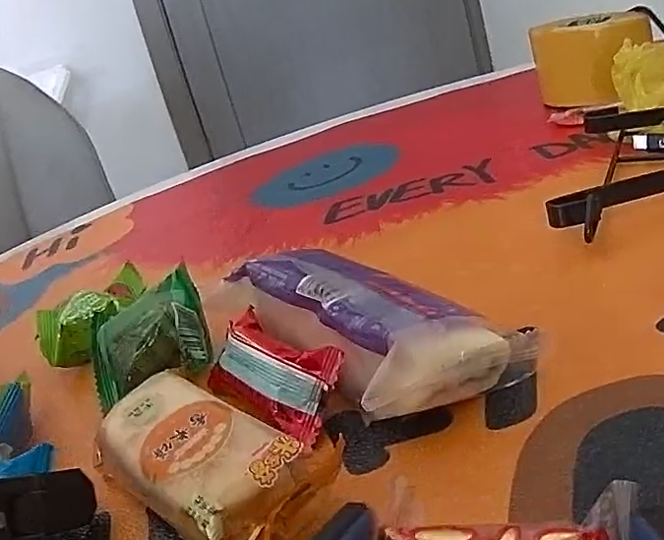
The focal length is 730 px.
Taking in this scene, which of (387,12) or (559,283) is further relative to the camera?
(387,12)

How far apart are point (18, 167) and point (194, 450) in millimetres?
905

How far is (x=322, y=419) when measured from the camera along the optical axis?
230mm

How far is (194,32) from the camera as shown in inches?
73.52

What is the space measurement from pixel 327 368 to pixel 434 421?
0.121ft

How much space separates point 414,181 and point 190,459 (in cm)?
24.3

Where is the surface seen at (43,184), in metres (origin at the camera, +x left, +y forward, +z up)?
(0.413, 0.982, 0.125)

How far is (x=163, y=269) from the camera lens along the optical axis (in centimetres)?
40.8

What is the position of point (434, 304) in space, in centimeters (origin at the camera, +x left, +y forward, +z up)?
(-3.1, 22.1, -1.0)

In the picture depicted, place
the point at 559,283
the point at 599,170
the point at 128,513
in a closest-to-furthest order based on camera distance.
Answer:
the point at 128,513 → the point at 559,283 → the point at 599,170

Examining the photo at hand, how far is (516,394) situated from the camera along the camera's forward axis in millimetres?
216

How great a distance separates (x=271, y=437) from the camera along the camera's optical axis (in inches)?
7.75

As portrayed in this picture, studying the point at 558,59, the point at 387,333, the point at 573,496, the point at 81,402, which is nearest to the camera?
the point at 573,496

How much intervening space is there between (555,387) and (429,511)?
0.191 ft

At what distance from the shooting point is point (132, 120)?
1928 mm

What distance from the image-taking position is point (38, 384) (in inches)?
13.18

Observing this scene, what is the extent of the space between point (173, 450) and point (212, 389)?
2.38 inches

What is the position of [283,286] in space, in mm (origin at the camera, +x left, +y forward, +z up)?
(17, 254, -6)

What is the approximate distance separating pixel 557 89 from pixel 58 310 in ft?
1.05

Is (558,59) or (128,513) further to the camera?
(558,59)

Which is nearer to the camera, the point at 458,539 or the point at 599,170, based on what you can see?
the point at 458,539

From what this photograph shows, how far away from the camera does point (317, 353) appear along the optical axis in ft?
0.76

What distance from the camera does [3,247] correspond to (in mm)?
985
